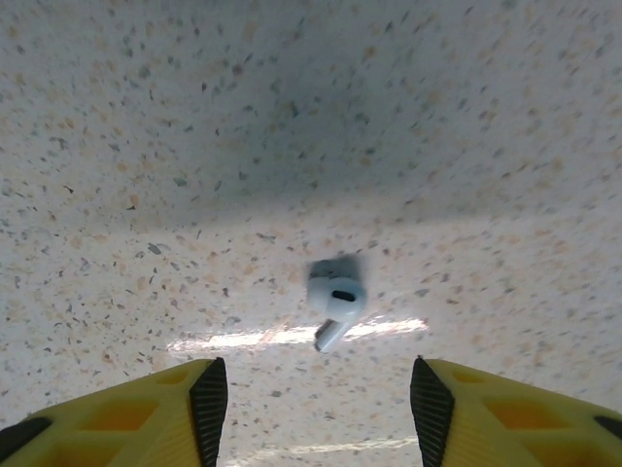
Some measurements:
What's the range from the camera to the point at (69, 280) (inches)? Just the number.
5.5
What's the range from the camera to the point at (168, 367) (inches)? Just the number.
5.9
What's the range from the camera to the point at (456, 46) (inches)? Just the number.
4.5
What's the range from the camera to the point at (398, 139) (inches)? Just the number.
4.8
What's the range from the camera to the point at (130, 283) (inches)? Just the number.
5.5
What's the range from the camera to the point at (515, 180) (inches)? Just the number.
5.0
